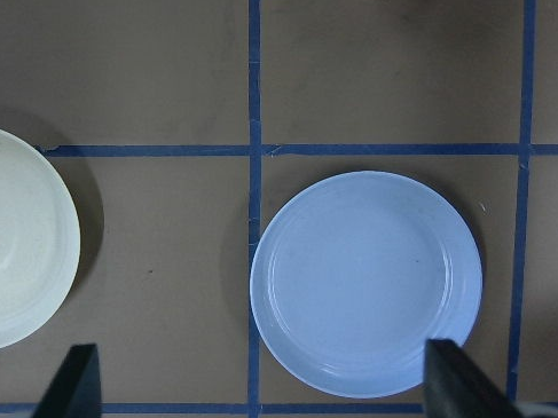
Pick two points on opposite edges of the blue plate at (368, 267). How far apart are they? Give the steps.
Actual size ≈ 20.5 cm
Edges: (279, 361), (450, 203)
Apparent size = sqrt((450 - 279)^2 + (361 - 203)^2) = 233 px
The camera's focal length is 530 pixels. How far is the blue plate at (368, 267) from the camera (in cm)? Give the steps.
Distance from the camera = focal length * actual size / apparent size = 530 * 20.5 / 233 = 46.6 cm
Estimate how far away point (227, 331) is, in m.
0.489
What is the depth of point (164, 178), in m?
0.478
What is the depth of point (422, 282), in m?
0.482
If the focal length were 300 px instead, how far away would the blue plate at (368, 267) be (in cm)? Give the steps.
Distance from the camera = focal length * actual size / apparent size = 300 * 20.5 / 233 = 26.4 cm
